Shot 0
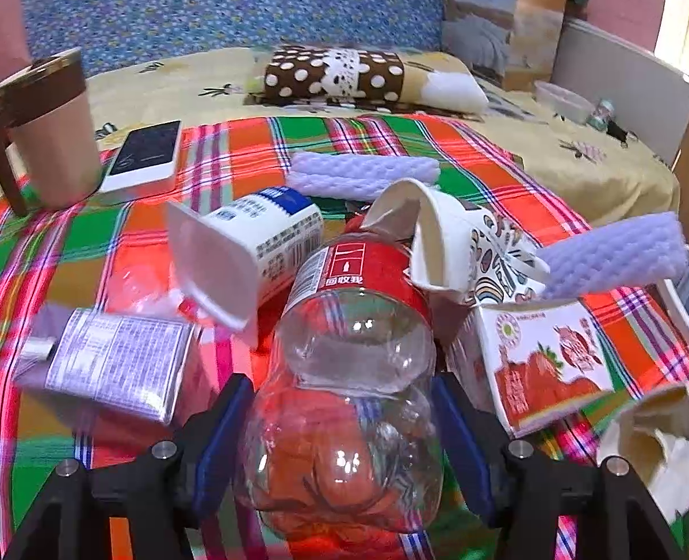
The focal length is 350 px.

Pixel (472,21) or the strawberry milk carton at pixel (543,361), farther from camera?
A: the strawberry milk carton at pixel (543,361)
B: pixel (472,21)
B: pixel (472,21)
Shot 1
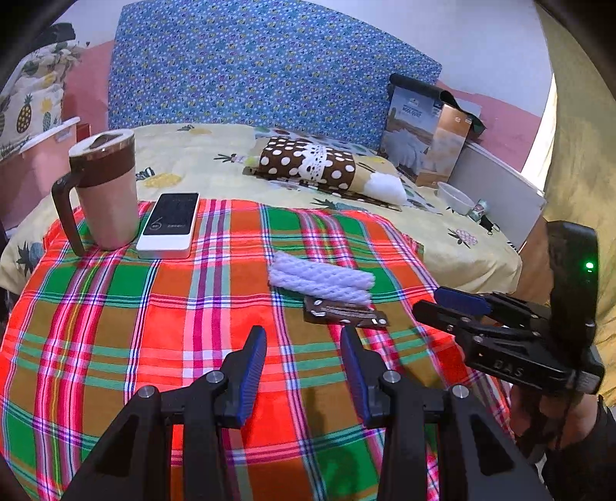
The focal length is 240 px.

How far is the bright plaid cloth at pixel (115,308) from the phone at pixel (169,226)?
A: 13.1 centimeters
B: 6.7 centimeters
A: 13.1 centimeters
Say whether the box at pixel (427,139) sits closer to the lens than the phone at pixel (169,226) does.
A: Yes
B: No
B: No
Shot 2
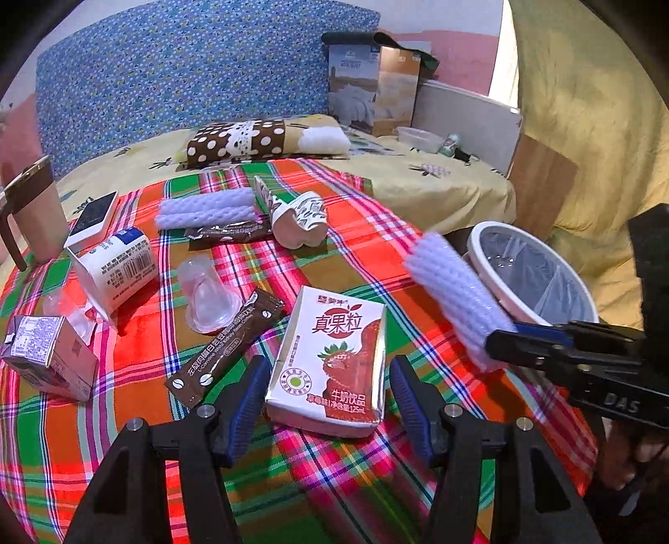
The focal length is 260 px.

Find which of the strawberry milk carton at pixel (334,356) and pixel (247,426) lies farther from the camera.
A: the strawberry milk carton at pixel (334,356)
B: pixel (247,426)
A: the strawberry milk carton at pixel (334,356)
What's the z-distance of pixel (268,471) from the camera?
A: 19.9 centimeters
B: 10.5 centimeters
B: 10.5 centimeters
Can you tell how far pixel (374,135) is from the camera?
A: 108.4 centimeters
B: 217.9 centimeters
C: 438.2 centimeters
A: 108.4 centimeters
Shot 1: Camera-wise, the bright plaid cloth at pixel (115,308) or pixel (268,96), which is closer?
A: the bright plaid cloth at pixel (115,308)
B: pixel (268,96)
A: the bright plaid cloth at pixel (115,308)
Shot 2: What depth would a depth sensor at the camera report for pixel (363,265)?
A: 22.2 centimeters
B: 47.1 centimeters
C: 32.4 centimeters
A: 22.2 centimeters
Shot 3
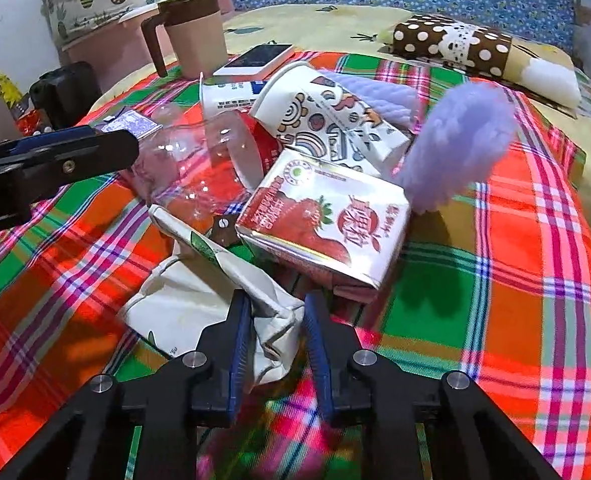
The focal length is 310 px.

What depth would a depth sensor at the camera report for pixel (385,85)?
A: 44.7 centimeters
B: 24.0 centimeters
B: 24.0 centimeters
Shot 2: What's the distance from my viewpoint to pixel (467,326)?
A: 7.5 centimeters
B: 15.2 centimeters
B: 15.2 centimeters
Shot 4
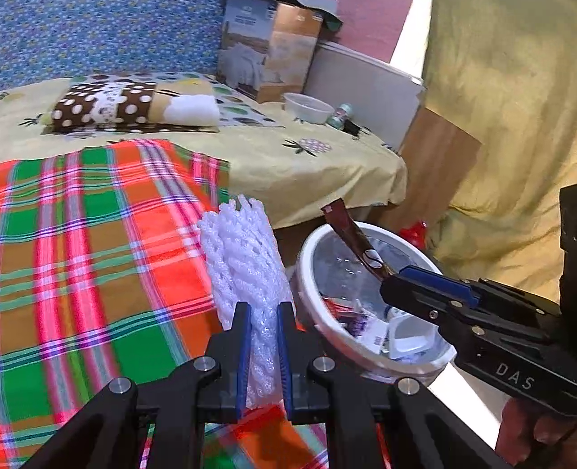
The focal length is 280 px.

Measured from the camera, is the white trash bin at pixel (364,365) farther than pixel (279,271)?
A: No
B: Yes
B: Yes
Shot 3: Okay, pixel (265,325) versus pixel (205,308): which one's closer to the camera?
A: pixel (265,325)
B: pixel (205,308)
A: pixel (265,325)
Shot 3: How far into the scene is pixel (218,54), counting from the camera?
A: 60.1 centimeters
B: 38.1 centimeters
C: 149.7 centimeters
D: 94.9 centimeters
B: 38.1 centimeters
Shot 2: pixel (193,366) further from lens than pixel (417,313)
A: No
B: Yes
A: No
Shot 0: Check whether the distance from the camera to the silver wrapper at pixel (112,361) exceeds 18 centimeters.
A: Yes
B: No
B: No
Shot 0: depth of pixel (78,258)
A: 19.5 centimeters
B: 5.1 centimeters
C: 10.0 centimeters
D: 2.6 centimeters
A: 19.5 centimeters
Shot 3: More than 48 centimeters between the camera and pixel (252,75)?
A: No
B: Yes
A: No
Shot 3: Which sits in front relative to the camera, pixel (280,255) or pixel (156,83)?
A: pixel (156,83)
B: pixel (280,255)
B: pixel (280,255)
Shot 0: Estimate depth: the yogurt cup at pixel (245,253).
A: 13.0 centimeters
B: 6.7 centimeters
A: 13.0 centimeters
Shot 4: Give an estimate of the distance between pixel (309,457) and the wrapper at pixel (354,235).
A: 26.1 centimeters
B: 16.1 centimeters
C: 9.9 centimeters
B: 16.1 centimeters
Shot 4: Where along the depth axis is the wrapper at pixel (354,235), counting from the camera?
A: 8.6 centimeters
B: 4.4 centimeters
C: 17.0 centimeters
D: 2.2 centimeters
C: 17.0 centimeters
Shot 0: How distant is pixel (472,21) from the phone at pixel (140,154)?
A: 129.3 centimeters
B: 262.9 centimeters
A: 129.3 centimeters
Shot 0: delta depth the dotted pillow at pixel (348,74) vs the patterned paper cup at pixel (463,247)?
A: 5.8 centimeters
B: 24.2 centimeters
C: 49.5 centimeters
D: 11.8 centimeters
C: 49.5 centimeters
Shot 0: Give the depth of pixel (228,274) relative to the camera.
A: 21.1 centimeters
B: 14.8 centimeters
B: 14.8 centimeters
